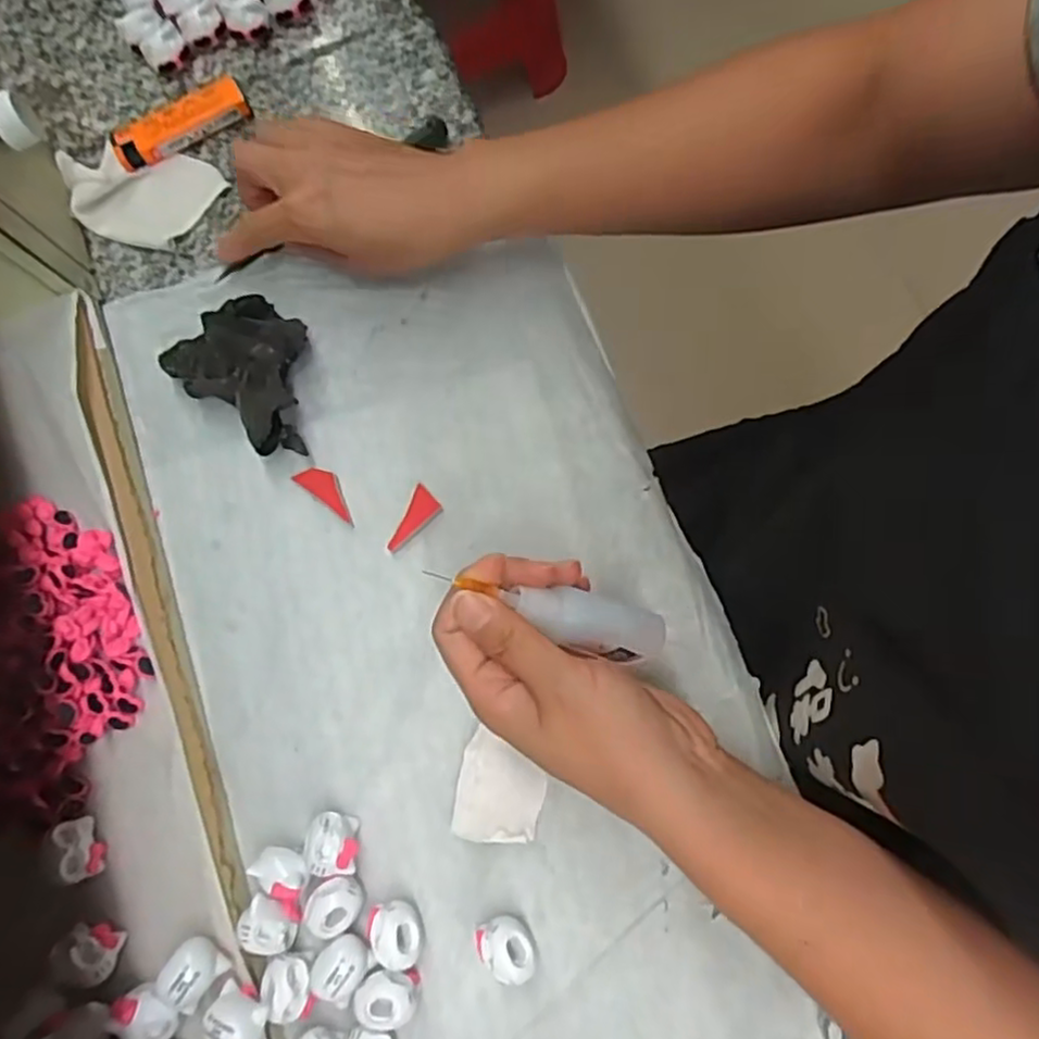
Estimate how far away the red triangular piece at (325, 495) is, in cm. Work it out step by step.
Endpoints: (292, 476), (352, 524)
Physical size ≈ 3.8 cm
Apparent size = sqrt((352 - 292)^2 + (524 - 476)^2) = 77 px
Focal length ≈ 740 px
Depth = focal length * physical size / apparent size = 740 * 3.8 / 77 = 36.5 cm
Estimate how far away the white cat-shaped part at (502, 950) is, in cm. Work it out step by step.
Endpoints: (506, 914), (506, 985)
Physical size ≈ 3.0 cm
Apparent size = 985 - 914 = 71 px
Depth = focal length * physical size / apparent size = 740 * 3.0 / 71 = 31.3 cm
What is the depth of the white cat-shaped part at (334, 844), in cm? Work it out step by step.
Endpoints: (329, 810), (329, 878)
Physical size ≈ 3.0 cm
Apparent size = 878 - 810 = 68 px
Depth = focal length * physical size / apparent size = 740 * 3.0 / 68 = 32.6 cm
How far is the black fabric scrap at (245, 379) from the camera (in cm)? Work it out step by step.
Endpoints: (260, 295), (261, 457)
Physical size ≈ 8.1 cm
Apparent size = sqrt((261 - 260)^2 + (457 - 295)^2) = 162 px
Depth = focal length * physical size / apparent size = 740 * 8.1 / 162 = 37.0 cm
